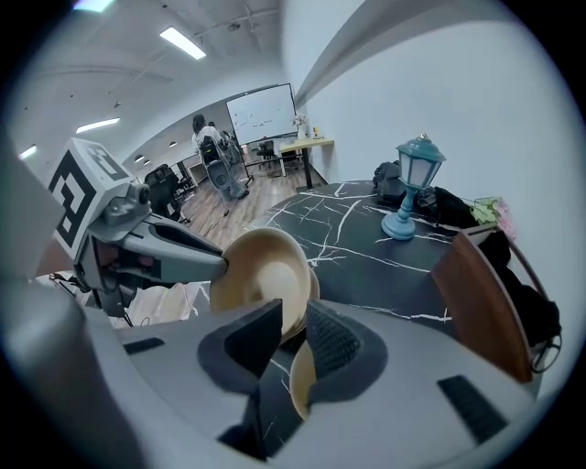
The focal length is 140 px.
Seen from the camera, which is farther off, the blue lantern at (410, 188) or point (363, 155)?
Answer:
point (363, 155)
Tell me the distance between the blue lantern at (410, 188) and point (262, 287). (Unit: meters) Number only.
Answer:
0.275
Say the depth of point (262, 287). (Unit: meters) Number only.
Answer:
0.152
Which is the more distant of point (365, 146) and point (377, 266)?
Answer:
point (365, 146)
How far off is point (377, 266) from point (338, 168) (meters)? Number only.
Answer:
1.442
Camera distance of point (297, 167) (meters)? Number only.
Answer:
2.984
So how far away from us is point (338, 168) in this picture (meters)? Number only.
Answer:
1.383
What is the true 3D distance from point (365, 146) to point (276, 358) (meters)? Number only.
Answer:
1.133
